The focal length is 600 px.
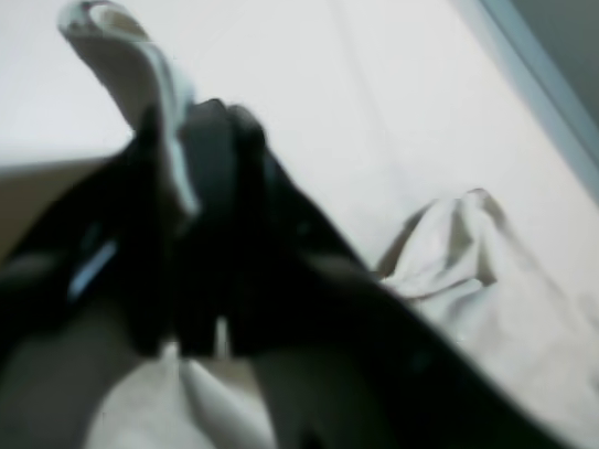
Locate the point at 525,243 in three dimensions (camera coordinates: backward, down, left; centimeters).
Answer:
(-53.8, 1.3, -18.0)

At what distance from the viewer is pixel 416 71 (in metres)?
0.506

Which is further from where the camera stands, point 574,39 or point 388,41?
point 574,39

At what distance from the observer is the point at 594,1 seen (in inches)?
26.47

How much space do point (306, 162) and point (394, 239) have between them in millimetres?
82

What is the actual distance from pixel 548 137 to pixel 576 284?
153 millimetres

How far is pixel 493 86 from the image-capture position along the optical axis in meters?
0.604

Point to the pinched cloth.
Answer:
(124,59)

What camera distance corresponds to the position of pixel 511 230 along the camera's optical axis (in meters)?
0.524

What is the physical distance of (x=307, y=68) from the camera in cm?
40.2

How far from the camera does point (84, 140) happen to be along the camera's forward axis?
0.264 m

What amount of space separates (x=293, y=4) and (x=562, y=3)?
1.300ft

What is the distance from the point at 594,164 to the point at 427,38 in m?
0.297

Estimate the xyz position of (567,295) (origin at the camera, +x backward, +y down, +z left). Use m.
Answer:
(-0.563, 0.057, -0.220)

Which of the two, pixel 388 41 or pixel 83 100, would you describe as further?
pixel 388 41

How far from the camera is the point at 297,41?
0.404 metres

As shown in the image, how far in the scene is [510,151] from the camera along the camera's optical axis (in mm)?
584
